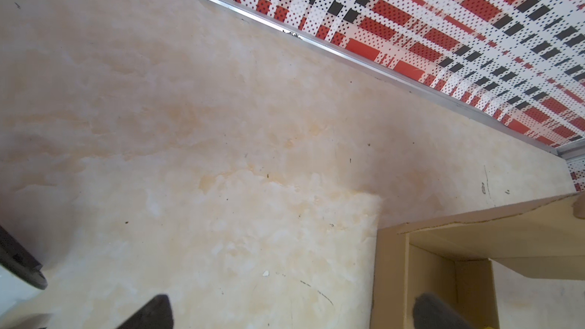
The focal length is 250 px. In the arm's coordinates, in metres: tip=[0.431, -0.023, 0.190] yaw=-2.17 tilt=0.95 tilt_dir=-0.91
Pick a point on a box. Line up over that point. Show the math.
Box: at (578, 236)
Spot straight below the gripper: (219, 296)
Error right in the picture ≈ 0.245 m
Error up in the picture ≈ 0.040 m
Picture right, in the arm's axes = (cos(yaw), sin(yaw)) = (cos(-2.17), sin(-2.17)) = (-0.564, -0.826)
Picture up, in the arm's axes = (-sin(yaw), cos(yaw)) = (0.826, -0.564)
Move = error right × picture right + error up × picture up = 0.245 × (-0.564, -0.826) + 0.040 × (0.826, -0.564) = (-0.105, -0.225) m
Goal = tip + move = (0.431, -0.023) + (-0.105, -0.225) = (0.326, -0.248) m
Distance to move = √((-0.105)² + (-0.225)²) = 0.248 m
Lined up already (within 0.02 m)? 0.248 ≥ 0.02, so no
